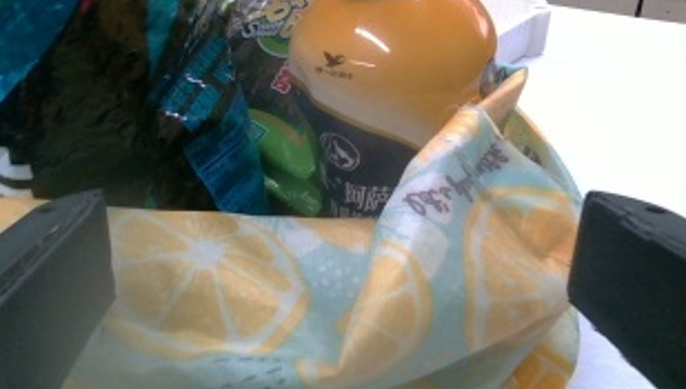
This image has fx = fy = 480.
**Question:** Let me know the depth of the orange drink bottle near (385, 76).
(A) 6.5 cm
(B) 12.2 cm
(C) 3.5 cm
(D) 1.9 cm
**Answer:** B

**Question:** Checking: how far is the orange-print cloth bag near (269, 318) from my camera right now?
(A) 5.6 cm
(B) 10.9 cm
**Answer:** B

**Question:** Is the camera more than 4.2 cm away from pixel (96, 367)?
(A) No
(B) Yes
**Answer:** B

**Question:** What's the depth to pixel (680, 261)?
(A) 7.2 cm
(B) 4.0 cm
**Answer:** A

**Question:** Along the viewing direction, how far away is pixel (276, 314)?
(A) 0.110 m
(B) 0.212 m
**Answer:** A

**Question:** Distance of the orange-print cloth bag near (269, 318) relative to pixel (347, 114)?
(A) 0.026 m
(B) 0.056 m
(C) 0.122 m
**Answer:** B

